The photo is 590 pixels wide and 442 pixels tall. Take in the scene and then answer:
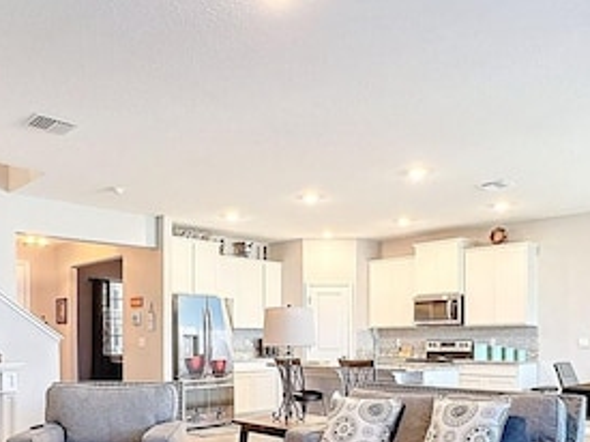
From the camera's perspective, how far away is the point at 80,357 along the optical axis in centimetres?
853

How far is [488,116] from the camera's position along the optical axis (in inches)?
165

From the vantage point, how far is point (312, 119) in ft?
13.8

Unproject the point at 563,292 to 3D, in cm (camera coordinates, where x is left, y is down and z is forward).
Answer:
(-334, 92, 743)

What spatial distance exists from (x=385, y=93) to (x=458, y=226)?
479 centimetres

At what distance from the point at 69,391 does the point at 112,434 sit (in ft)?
1.45

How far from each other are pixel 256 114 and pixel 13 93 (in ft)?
4.77

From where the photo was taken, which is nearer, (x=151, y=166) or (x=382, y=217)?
(x=151, y=166)

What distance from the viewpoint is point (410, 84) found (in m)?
3.68

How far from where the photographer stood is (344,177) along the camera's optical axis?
5670 millimetres

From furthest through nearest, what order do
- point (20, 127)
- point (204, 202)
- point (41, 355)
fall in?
1. point (204, 202)
2. point (41, 355)
3. point (20, 127)

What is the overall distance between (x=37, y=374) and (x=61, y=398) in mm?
1303

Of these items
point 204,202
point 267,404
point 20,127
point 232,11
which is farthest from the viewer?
point 267,404

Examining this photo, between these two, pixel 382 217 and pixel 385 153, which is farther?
pixel 382 217

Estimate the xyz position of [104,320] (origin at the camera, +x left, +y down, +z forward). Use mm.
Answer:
(2719, 1458, 8533)

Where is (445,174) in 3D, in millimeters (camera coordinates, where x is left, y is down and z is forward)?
(-1358, -371, 5618)

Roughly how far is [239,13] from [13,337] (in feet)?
11.8

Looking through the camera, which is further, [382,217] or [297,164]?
[382,217]

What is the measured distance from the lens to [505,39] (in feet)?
10.4

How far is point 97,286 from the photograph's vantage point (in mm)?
8717

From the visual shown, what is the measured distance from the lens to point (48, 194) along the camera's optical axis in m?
6.24

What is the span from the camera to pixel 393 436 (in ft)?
11.8

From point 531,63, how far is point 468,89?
0.41 m
